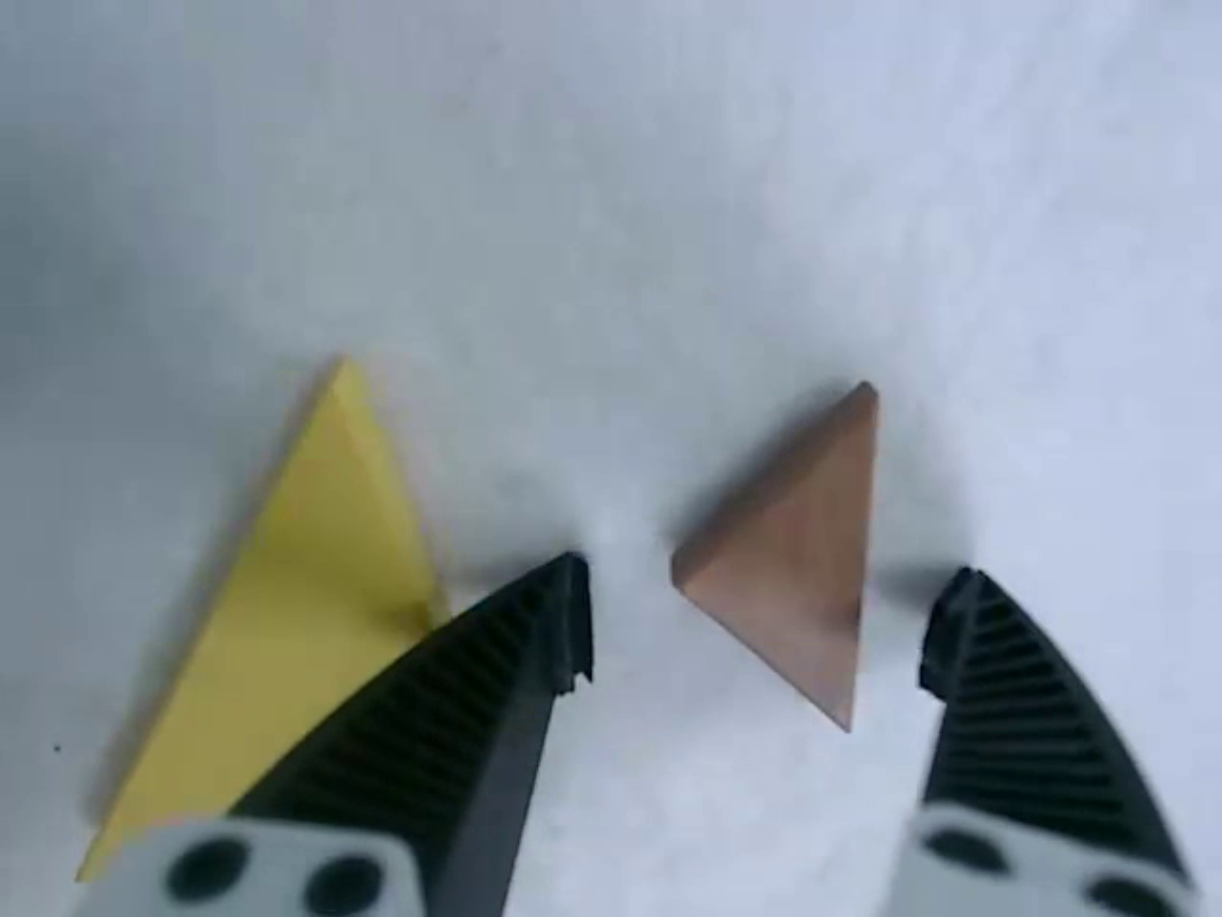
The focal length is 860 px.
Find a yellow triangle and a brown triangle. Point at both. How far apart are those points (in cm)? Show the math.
Yellow triangle: at (329, 593), depth: about 11.1 cm
Brown triangle: at (774, 564), depth: about 10.9 cm
Difference across the image: about 5.7 cm
Depth difference = 11.1 - 10.9 = 0.2 cm
Straight-line distance = sqrt(difference across the image^2 + depth difference^2) = sqrt(5.7^2 + 0.2^2) = 5.7 cm
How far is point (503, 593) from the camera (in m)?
0.108
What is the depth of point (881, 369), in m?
0.104
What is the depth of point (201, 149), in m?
0.094
